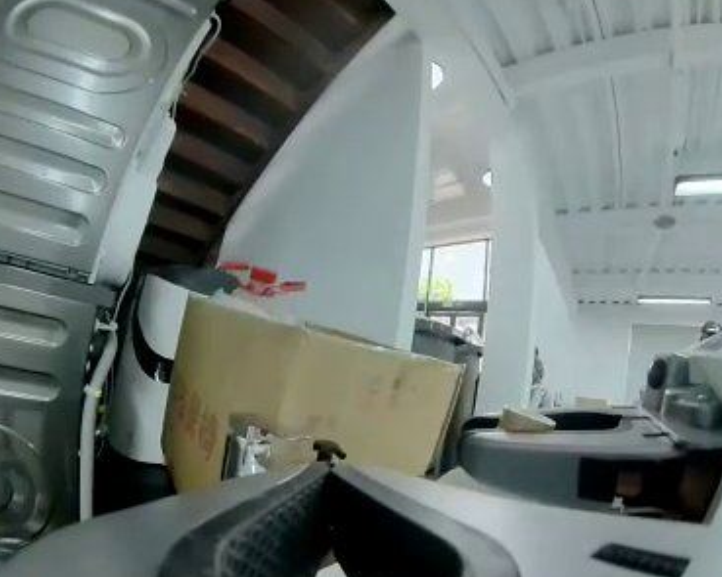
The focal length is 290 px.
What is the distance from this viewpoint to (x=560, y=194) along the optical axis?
2.546 metres

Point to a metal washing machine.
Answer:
[0, 308]

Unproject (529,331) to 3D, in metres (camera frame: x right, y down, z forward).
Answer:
(0.849, 0.202, 1.393)

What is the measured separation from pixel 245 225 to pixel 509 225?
1699 mm

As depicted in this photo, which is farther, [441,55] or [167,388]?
[441,55]

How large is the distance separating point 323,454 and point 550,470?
31.7 cm

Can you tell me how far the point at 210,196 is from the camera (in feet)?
5.776

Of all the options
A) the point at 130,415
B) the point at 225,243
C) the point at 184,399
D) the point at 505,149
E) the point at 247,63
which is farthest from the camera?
the point at 225,243

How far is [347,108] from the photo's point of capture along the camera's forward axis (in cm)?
150.5

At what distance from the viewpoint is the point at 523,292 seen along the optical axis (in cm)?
146.4

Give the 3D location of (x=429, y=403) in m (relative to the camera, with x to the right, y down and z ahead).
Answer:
(0.154, 0.250, 0.614)

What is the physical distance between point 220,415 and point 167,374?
74.8 centimetres

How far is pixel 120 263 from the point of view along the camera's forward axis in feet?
1.520

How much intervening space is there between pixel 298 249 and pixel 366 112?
0.759 metres

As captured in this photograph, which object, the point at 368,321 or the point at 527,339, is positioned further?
the point at 527,339

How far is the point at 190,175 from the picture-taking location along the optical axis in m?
1.643

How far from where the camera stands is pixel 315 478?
8.9 centimetres

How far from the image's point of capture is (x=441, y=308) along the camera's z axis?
4.600 m
